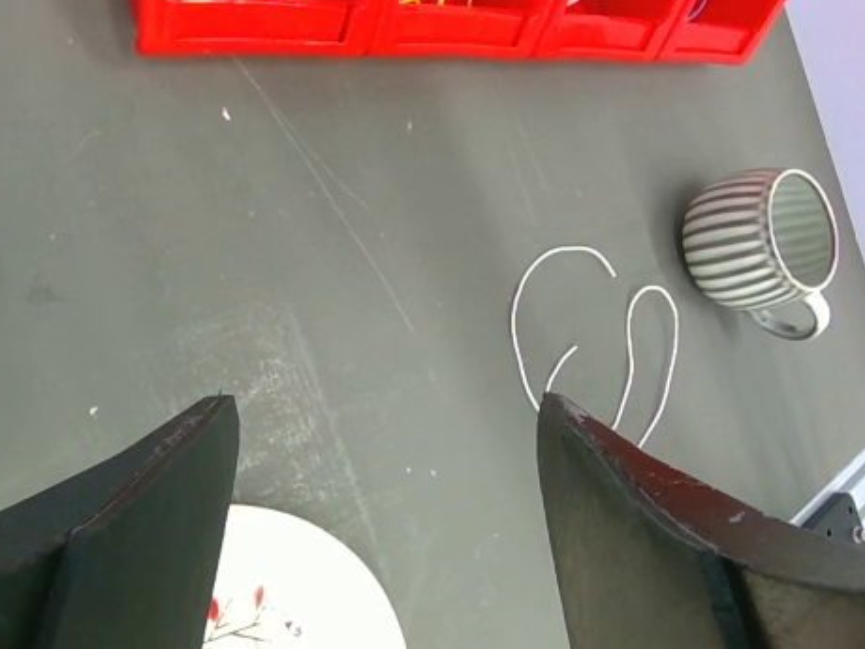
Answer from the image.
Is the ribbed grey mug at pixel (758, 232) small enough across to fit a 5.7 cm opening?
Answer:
no
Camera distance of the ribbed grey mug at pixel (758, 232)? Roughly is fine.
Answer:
Approximately 49 cm.
